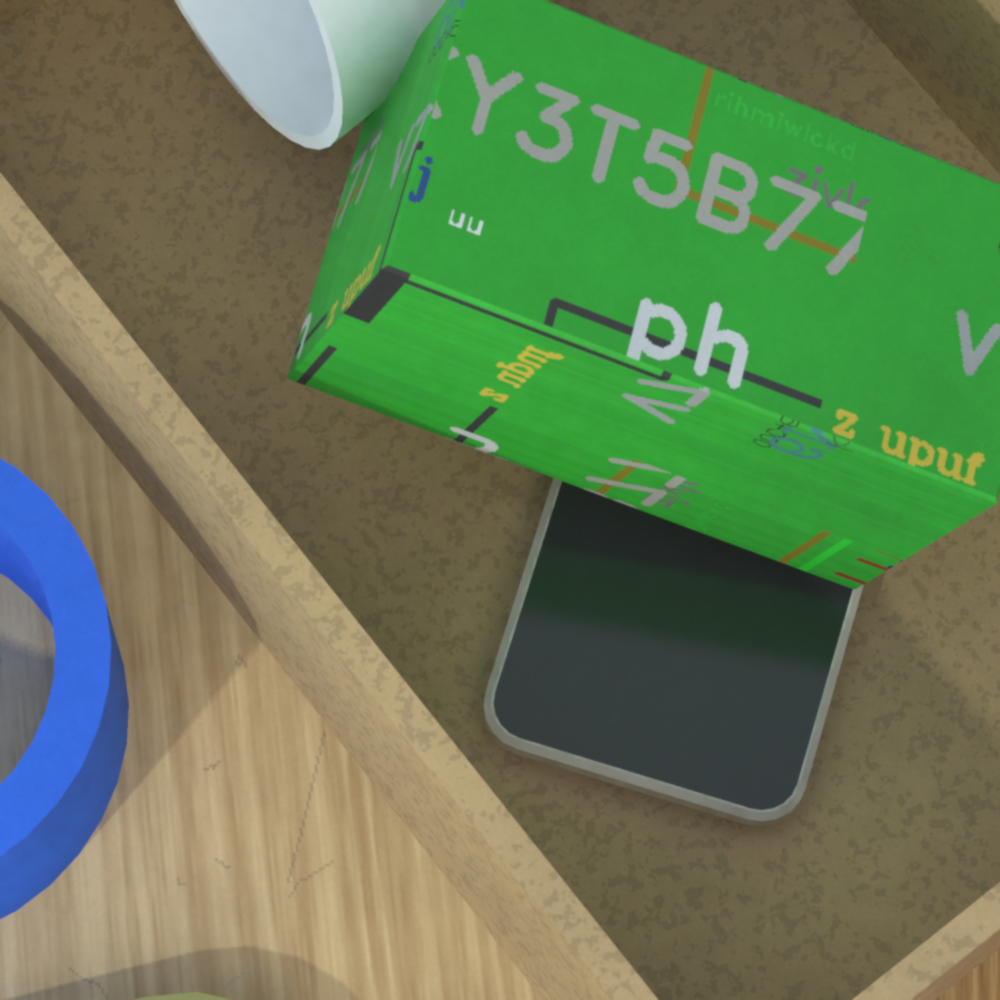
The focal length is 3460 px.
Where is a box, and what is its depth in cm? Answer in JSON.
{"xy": [667, 291], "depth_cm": 65.2}
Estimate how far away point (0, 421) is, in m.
0.75
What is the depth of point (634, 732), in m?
0.72
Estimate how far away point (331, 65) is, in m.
0.68
